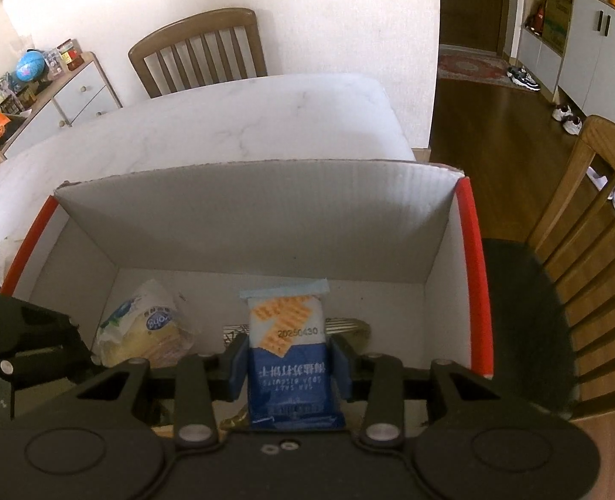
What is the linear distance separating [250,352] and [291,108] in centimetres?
33.3

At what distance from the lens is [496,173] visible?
51.48 inches

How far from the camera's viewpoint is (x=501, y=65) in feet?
6.308

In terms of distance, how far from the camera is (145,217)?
198mm

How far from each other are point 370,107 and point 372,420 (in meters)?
0.374

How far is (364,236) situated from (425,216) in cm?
4.0

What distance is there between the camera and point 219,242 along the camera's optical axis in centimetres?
21.2

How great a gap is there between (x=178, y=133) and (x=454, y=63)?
237.3 centimetres

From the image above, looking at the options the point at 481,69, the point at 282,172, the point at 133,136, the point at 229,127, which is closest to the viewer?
the point at 282,172

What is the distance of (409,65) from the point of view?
97.1 centimetres

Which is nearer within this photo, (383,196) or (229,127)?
(383,196)

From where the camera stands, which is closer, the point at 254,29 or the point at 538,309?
the point at 538,309

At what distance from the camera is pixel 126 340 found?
171 mm

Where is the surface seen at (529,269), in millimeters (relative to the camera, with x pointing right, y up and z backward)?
(460, -33, -539)

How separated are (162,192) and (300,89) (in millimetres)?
307

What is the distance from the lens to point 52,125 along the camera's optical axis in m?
0.756

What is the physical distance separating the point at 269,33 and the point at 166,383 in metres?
1.139

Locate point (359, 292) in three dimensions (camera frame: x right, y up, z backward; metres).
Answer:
(0.037, -0.030, -0.223)

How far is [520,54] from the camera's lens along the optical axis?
1.817 m

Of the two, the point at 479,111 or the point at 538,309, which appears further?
the point at 479,111

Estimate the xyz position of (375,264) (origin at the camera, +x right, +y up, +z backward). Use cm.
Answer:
(4.5, -0.9, -20.9)

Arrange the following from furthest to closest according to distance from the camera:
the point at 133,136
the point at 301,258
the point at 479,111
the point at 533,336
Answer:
the point at 479,111 → the point at 533,336 → the point at 133,136 → the point at 301,258

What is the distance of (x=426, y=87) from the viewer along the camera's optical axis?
1040 millimetres
